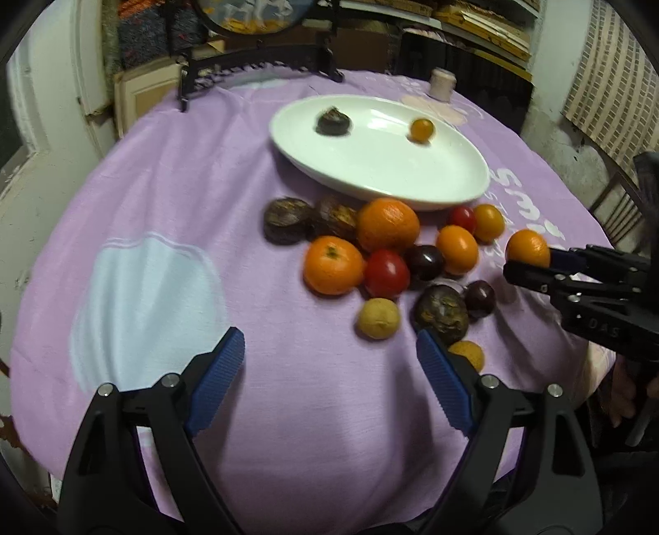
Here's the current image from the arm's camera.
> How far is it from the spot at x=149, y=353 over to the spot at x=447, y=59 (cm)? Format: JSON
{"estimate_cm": 289.8}
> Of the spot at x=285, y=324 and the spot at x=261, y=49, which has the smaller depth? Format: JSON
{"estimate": "spot at x=285, y=324"}
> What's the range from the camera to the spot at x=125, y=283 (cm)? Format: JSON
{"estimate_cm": 14.4}
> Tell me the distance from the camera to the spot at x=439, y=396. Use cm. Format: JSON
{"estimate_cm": 8.4}
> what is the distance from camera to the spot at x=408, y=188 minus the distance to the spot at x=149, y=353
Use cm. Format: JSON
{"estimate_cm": 11.8}
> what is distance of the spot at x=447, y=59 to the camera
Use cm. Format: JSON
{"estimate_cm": 169.9}
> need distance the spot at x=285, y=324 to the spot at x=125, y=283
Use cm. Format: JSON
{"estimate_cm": 12.9}
